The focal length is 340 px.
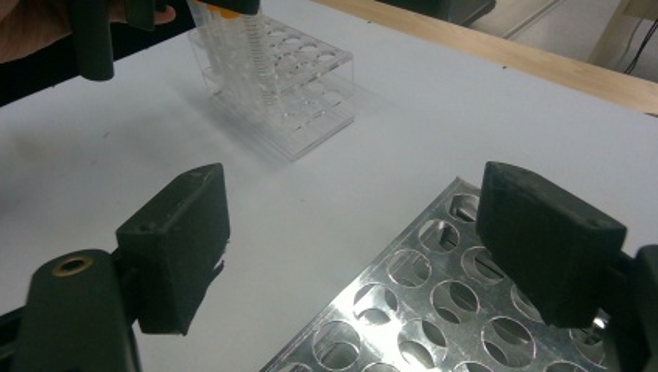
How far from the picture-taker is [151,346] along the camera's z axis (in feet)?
0.694

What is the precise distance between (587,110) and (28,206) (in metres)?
0.524

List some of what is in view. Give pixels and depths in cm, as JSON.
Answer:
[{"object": "metal rack", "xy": [433, 309], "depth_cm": 14.1}]

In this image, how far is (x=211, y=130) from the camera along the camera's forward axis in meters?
0.346

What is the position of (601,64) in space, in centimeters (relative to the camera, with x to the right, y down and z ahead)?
(108.7, -48.5, 133.4)

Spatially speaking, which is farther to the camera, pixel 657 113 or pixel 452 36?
pixel 452 36

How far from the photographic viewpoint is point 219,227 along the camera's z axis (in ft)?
0.305

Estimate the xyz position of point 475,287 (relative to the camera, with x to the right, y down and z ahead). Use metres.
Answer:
(0.064, 0.044, 0.145)

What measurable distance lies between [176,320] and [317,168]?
23.4cm

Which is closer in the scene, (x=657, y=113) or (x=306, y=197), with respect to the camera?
(x=306, y=197)

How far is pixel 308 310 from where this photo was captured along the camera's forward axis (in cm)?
21.8

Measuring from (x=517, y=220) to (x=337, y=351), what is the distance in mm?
87

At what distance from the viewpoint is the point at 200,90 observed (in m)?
0.396

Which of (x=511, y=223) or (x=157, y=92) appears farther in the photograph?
(x=157, y=92)

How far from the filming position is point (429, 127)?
1.069 ft

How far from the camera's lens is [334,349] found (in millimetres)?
134

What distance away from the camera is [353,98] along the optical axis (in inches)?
14.35

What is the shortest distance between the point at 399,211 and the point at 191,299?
0.207 m
